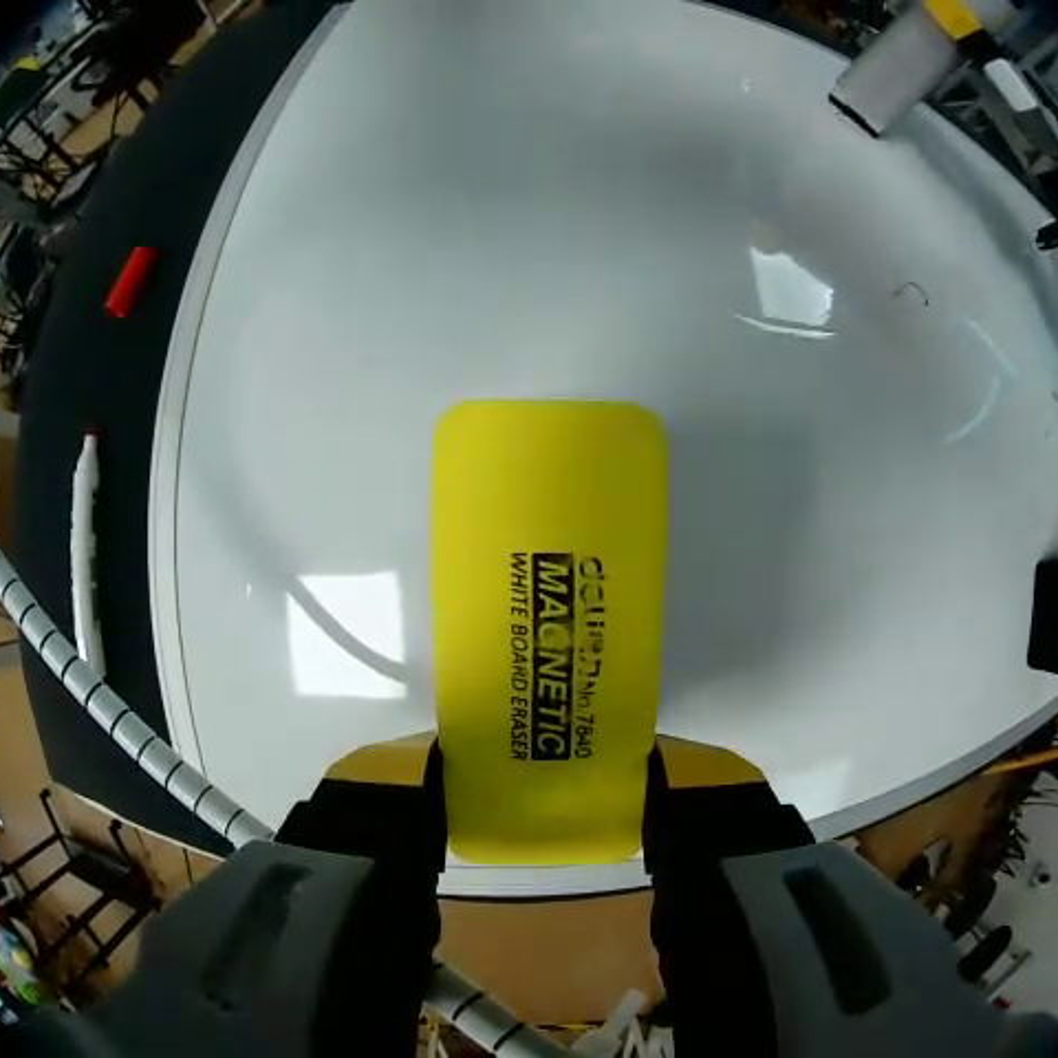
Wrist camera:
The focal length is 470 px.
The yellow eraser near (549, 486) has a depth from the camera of 0.093 m.
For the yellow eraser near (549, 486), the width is 0.046 m.
